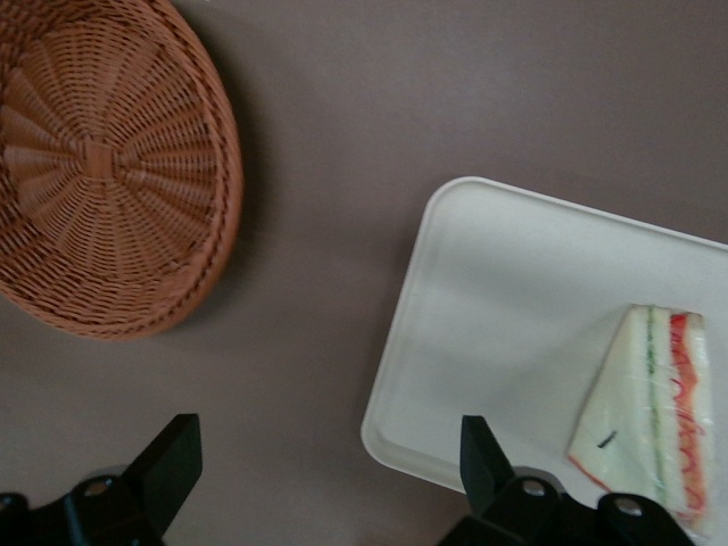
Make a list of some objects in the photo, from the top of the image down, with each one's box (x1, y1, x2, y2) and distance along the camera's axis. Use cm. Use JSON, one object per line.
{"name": "brown wicker basket", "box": [0, 0, 242, 339], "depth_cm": 37.1}
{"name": "white plastic tray", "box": [362, 177, 728, 505], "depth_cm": 34.8}
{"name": "wrapped sandwich", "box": [569, 306, 714, 537], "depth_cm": 29.4}

